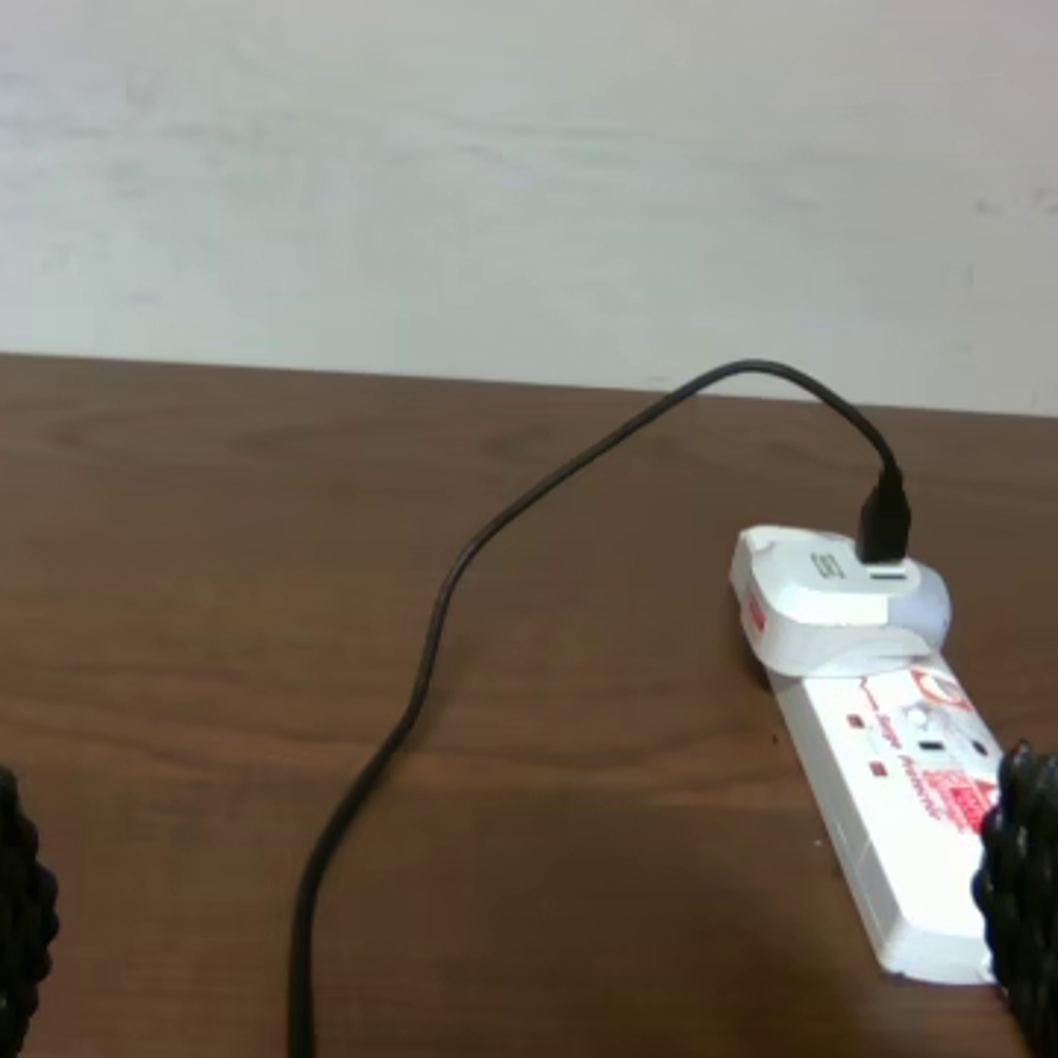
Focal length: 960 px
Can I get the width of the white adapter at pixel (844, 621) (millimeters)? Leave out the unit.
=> 63
